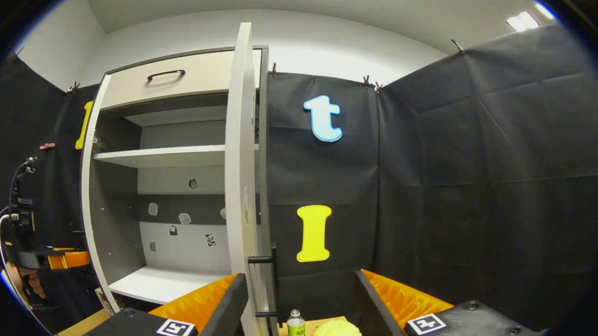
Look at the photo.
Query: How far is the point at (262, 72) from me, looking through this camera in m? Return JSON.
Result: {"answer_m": 0.406}
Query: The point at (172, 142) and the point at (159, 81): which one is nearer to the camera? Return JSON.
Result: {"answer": "point at (159, 81)"}
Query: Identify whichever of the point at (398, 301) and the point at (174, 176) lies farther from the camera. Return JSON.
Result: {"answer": "point at (174, 176)"}
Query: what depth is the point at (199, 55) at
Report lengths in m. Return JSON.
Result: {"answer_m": 0.372}
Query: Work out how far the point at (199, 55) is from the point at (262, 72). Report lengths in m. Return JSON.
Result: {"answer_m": 0.178}
